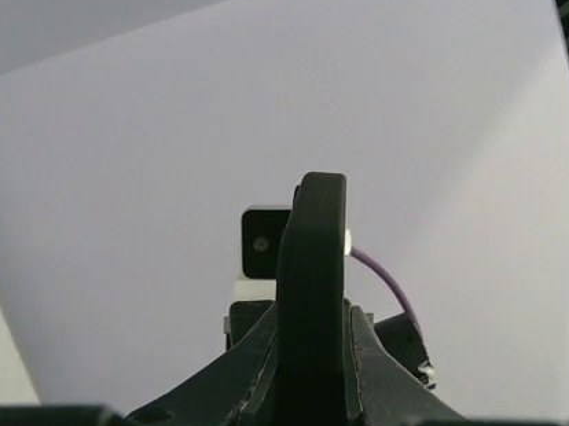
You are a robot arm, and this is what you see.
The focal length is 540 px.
(1) How far from the camera would you say the surface at (331, 136) is? Roughly is fine. Say it as you would aloud.
Solution: eight hundred twenty-seven millimetres
(2) From this vantage point, how far off is the surface at (39, 57)? Roughly is fine. Say it as you would aloud.
Solution: seven hundred ninety-eight millimetres
(3) Work out how far the surface at (518, 26) is from the surface at (417, 144). Roughly is fine. Say it as you would aloud.
Solution: two hundred fifty-six millimetres
(4) Measure how far the surface at (188, 230) and the surface at (331, 136) are from each other. Roughly is fine. Say it as you would aloud.
Solution: two hundred fifty-four millimetres
(5) what depth is the surface at (417, 144) at
Roughly is fine. Say it as you would aloud.
Solution: eight hundred thirty-six millimetres
(6) How far away from the viewer does the surface at (188, 230) sit? Roughly is fine. Say it as you would aloud.
Solution: eight hundred nine millimetres
